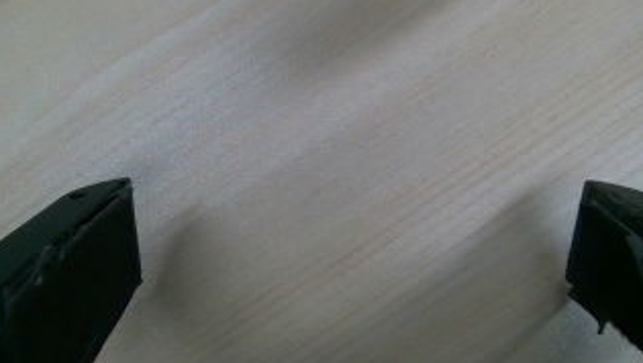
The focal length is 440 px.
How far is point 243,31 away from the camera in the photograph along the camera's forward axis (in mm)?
117

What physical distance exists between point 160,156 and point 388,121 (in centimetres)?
5.9

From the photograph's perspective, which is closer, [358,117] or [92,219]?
[92,219]

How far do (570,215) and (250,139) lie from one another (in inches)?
3.19

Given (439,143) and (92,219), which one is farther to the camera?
(439,143)

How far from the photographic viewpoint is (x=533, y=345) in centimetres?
10.5

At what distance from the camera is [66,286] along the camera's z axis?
0.218 ft

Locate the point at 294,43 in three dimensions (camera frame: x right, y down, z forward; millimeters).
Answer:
(-7, -36, 116)

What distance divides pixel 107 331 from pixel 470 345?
3.10 inches

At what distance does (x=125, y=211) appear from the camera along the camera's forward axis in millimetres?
84

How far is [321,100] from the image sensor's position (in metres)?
0.114

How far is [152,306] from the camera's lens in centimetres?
10.8

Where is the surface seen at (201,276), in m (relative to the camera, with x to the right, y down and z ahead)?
(-0.030, 0.023, 0.109)

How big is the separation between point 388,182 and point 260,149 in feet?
0.110

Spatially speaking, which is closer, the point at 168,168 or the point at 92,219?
the point at 92,219

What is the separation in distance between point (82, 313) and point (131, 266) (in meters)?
0.017

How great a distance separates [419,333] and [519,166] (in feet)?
0.156

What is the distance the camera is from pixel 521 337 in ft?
0.344

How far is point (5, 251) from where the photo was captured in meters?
0.063

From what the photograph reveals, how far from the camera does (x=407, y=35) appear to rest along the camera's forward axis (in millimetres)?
115

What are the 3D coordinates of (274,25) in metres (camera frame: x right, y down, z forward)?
(-0.013, -0.042, 0.117)
